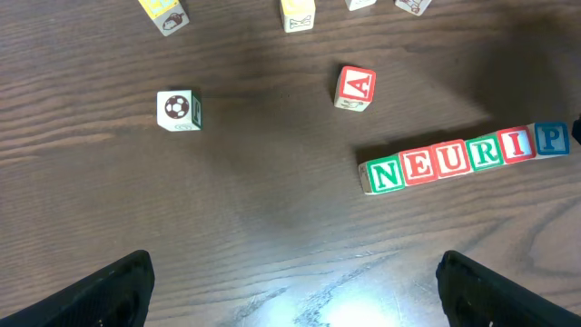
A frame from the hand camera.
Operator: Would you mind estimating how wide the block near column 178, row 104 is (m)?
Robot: The estimated width of the block near column 178, row 104 is 0.038 m.
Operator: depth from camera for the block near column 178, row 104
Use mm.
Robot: From the viewpoint of this photo, the block near column 178, row 104 is 254 mm away.
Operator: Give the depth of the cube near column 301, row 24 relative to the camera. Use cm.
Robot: The cube near column 301, row 24 lies at roughly 28.4 cm from the camera.
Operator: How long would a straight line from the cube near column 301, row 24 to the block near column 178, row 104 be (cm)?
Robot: The distance separating the cube near column 301, row 24 and the block near column 178, row 104 is roughly 13.9 cm.
